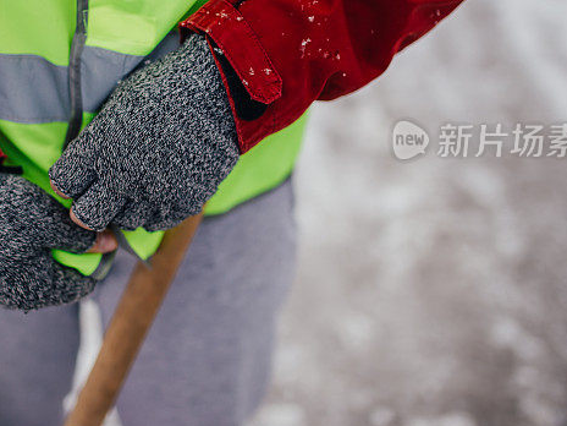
How far off is the jacket cuff located at (240, 63) from the spot at (241, 294)? Use millimeters.
=> 286
How far off is the spot at (303, 32) from the gray knitted glove located at (154, 146)? Use millimeters.
=> 134
How far off is the spot at (168, 207) from the spot at (143, 176)? Use millimeters.
=> 36
